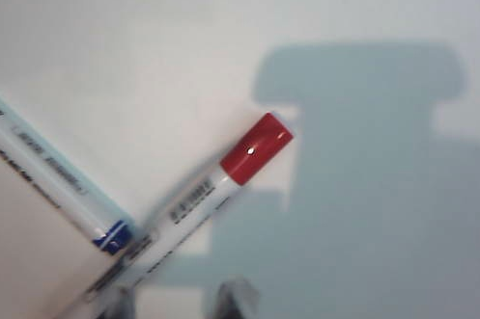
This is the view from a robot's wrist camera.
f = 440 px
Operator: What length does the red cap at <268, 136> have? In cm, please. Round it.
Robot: 3 centimeters
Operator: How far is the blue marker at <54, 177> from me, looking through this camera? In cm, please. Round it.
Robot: 20 centimeters
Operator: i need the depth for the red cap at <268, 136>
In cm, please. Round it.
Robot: 18 centimeters
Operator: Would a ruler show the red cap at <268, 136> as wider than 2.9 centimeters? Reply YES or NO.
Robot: NO
